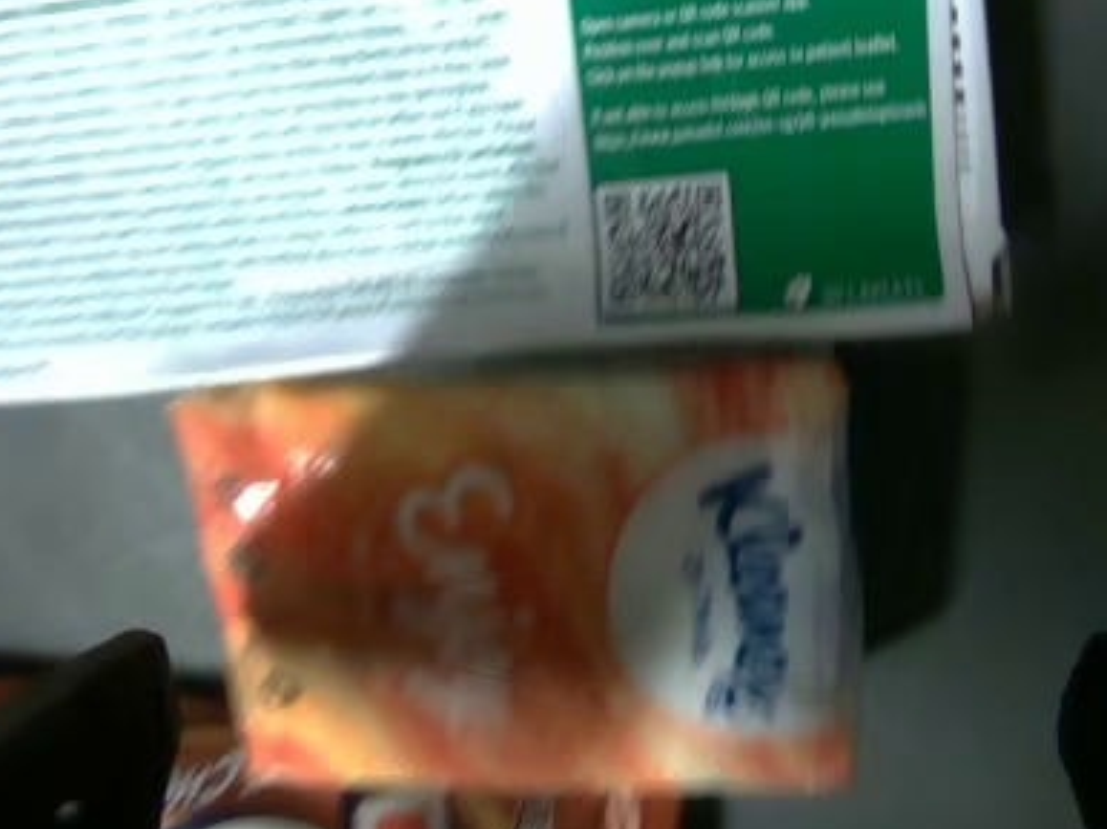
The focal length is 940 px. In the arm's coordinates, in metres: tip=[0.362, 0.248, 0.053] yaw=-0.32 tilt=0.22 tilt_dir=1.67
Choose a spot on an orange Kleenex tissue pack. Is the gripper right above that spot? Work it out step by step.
Orange Kleenex tissue pack: at (546, 566)
Spot straight below the gripper: (608, 652)
Offset right in the picture ≈ -0.006 m
Offset up in the picture ≈ 0.009 m
Picture right, in the arm's axes = (cos(yaw), sin(yaw)) = (cos(-0.32), sin(-0.32)) = (0.949, -0.315)
Picture up, in the arm's axes = (-sin(yaw), cos(yaw)) = (0.315, 0.949)
Move = offset right × picture right + offset up × picture up = -0.006 × (0.949, -0.315) + 0.009 × (0.315, 0.949) = (-0.003, 0.010) m
Target = tip + move = (0.362, 0.248) + (-0.003, 0.010) = (0.359, 0.258) m
Length of the move = √((-0.003)² + 0.010²) = 0.010 m
Lined up (within 0.02 m)? 0.010 < 0.02, so yes
